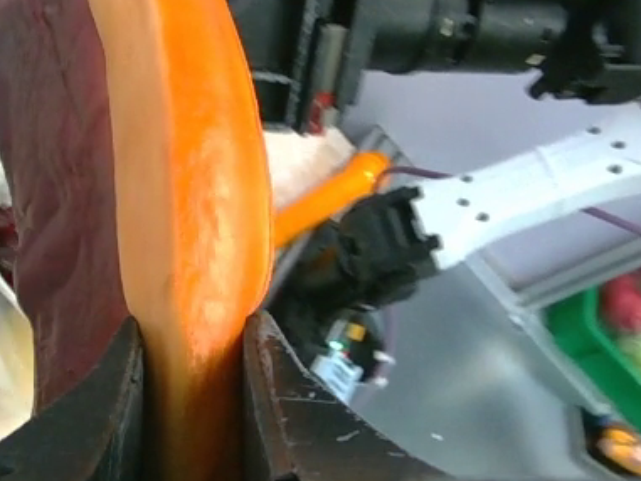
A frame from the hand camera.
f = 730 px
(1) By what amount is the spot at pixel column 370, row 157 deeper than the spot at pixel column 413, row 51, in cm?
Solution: 49.0
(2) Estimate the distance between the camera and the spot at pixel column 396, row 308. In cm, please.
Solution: 80.9
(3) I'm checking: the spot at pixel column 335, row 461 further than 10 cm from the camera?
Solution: no
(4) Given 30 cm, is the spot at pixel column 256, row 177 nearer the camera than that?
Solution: yes
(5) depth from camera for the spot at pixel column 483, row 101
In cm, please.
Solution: 89.1
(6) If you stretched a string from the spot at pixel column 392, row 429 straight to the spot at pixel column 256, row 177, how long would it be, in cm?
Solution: 61.7
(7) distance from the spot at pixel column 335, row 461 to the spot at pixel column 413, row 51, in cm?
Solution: 27.9
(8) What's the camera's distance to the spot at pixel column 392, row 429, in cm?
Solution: 72.1
